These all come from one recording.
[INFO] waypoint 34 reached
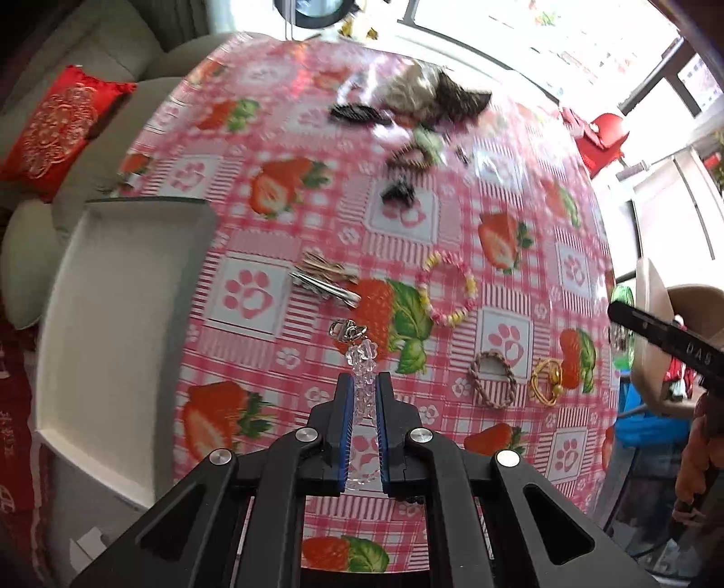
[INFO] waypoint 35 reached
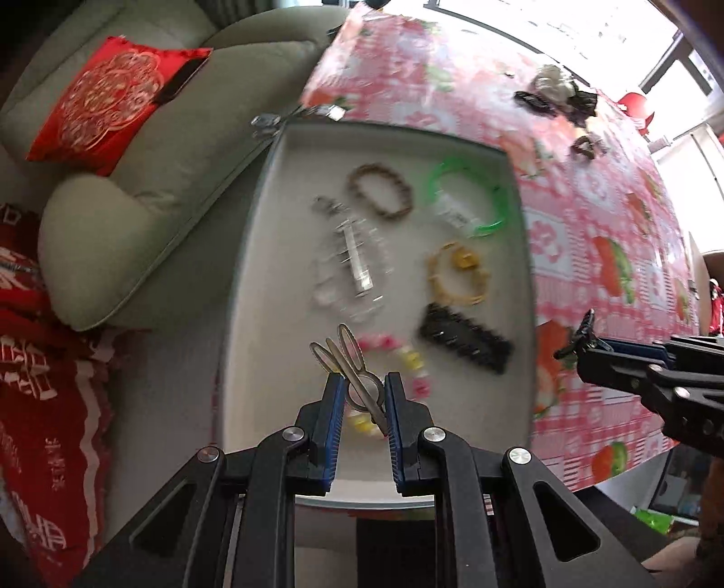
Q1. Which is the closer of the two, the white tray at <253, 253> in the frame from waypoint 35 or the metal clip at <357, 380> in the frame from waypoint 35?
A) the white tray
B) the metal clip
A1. B

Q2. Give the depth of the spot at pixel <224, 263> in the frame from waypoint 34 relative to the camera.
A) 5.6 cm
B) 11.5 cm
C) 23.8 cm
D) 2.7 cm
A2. C

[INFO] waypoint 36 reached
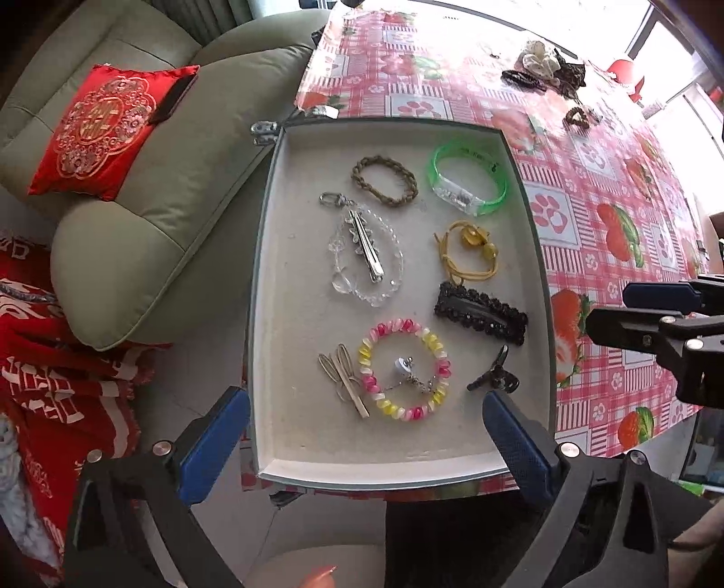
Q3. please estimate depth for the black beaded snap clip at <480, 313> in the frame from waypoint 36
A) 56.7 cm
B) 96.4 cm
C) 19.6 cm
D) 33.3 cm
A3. C

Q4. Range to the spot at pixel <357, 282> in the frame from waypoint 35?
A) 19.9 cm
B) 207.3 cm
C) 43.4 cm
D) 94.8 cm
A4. A

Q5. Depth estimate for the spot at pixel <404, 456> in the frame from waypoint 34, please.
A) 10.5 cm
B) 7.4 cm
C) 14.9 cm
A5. B

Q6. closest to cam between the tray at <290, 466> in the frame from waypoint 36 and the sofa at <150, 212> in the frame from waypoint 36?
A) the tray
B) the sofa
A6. A

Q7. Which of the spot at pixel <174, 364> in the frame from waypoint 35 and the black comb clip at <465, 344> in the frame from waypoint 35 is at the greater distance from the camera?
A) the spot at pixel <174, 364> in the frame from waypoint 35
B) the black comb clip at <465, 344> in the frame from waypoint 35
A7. A

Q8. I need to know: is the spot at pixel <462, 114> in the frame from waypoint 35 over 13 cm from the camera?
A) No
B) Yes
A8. B

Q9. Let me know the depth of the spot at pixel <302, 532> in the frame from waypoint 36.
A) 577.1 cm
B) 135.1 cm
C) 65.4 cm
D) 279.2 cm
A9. C

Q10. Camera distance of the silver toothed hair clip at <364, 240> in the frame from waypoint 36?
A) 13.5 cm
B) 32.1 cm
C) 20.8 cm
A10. C

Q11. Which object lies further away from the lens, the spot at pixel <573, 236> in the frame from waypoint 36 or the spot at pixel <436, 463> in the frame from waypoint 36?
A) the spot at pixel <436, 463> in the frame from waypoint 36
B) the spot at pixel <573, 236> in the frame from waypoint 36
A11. B

